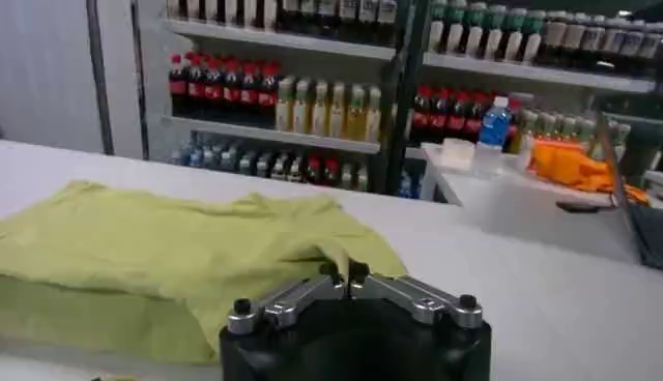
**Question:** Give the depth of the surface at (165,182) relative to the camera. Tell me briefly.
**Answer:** I'd say 24.1 inches.

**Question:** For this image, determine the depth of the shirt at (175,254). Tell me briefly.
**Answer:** Its depth is about 15.9 inches.

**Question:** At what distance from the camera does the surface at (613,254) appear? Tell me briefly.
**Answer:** 22.3 inches from the camera.

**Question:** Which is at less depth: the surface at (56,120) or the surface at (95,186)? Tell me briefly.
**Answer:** The surface at (95,186), it seems.

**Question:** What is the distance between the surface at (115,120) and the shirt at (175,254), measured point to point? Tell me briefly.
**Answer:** That's roughly 79.3 inches.

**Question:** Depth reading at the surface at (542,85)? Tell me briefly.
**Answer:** 59.7 inches from the camera.

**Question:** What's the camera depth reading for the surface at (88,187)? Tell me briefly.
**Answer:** I'd say 21.3 inches.

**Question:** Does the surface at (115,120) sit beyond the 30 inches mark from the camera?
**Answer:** yep

